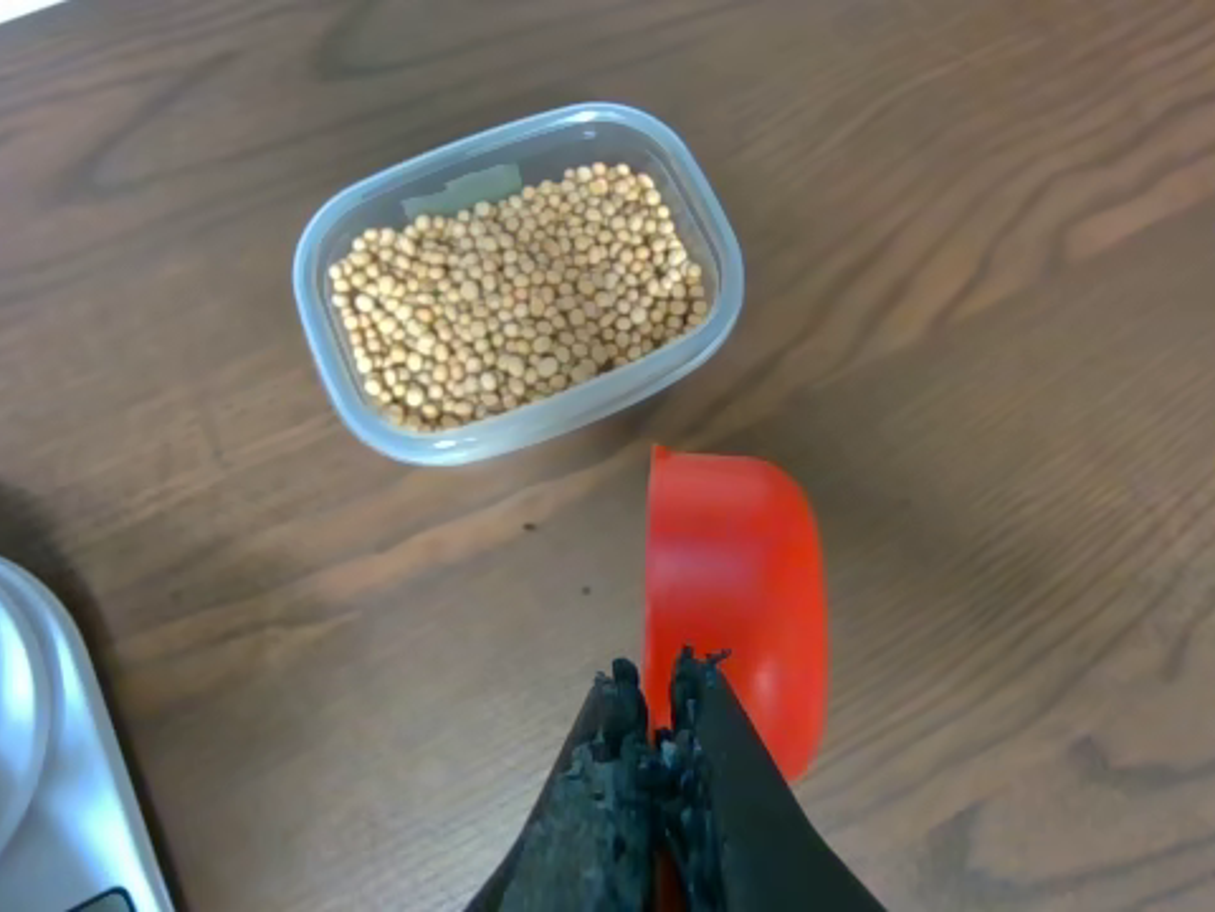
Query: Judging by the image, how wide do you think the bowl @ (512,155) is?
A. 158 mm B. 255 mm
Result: A.
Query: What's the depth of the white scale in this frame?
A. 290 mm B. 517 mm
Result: A.
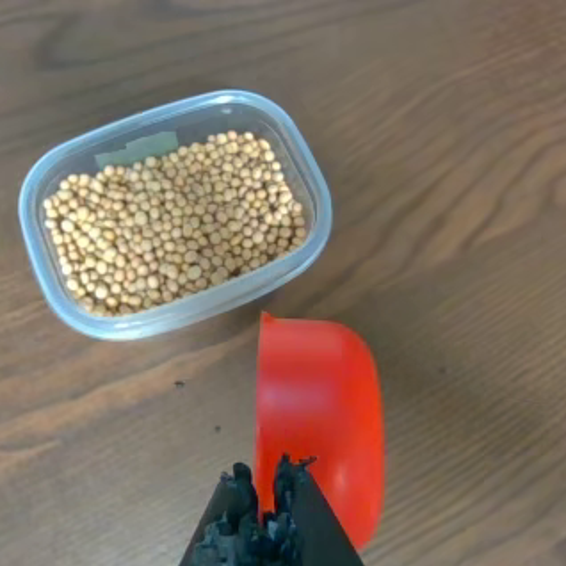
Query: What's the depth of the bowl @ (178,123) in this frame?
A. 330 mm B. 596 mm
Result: A.
